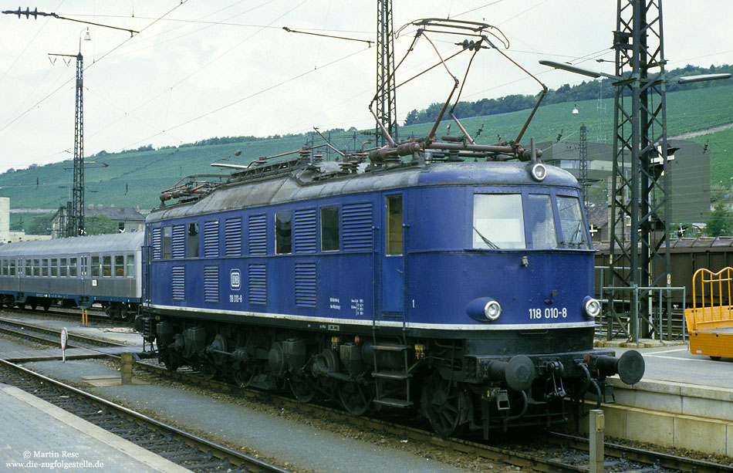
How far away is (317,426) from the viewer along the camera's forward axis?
39.8 feet

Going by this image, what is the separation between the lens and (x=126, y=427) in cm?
1245

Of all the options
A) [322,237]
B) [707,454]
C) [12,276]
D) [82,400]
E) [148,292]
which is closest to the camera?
[707,454]

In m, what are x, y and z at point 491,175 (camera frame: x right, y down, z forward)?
(1.66, -0.81, 10.55)

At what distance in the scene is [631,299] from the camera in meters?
18.1

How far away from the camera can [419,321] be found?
10453 millimetres

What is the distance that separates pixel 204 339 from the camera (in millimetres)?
16875

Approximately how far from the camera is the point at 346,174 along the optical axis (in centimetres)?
1257

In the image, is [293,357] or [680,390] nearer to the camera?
[680,390]

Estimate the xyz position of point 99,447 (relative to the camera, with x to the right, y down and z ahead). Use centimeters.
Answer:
(-328, 259, 970)

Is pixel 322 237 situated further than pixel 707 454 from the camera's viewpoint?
Yes

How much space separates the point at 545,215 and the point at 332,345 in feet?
12.8

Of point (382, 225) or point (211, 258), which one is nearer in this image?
point (382, 225)

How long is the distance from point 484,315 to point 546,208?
6.10 ft

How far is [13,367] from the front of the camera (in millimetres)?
19391

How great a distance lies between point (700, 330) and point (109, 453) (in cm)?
1097

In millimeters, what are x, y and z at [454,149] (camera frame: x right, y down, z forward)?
(1297, -1280, 11617)

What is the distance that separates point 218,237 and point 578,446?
8448 millimetres

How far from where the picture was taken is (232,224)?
1530 cm

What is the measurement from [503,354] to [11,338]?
23.1 metres

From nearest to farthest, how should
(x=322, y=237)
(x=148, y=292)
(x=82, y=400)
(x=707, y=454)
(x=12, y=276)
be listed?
1. (x=707, y=454)
2. (x=322, y=237)
3. (x=82, y=400)
4. (x=148, y=292)
5. (x=12, y=276)

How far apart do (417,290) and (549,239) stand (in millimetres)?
1909

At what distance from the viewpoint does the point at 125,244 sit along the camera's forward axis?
111 feet
